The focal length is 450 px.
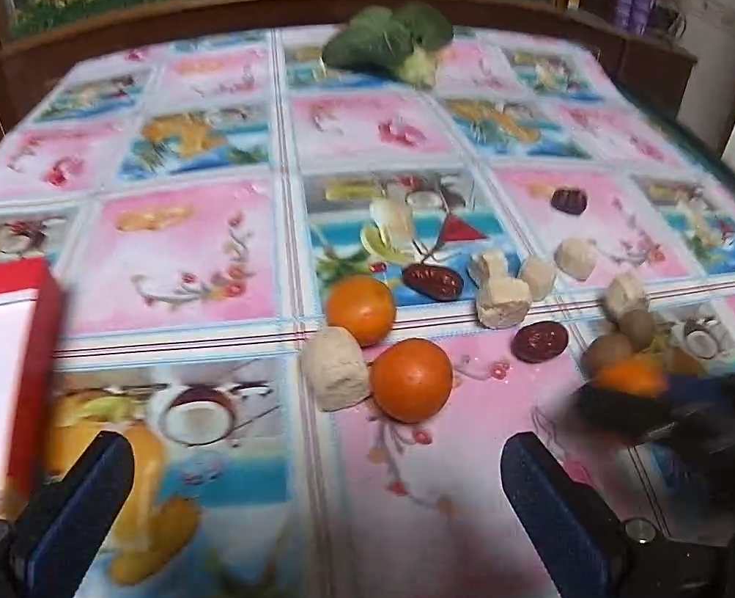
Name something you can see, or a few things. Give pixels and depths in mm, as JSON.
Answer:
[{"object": "orange", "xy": [626, 376], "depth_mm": 175}]

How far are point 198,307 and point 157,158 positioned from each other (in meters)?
0.175

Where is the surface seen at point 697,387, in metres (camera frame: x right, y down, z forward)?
(0.141, 0.036, 0.151)

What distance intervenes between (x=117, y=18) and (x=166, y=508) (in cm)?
130.8

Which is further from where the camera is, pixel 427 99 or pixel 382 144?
pixel 427 99

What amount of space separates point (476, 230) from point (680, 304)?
5.91 inches

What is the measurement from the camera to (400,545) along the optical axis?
14.9 cm

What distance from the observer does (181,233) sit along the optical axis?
0.260 metres

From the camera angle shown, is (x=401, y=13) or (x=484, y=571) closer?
(x=484, y=571)

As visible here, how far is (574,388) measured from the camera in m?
0.201

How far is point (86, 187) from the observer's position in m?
0.294

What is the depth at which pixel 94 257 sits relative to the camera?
243 millimetres

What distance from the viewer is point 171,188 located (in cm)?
29.4

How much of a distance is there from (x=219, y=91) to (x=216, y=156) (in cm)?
15.0

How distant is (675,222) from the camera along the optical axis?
1.032ft

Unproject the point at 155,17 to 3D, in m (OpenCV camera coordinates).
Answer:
(-0.562, -0.789, 0.972)

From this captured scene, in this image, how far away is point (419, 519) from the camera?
6.15 inches

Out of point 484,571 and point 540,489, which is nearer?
point 540,489
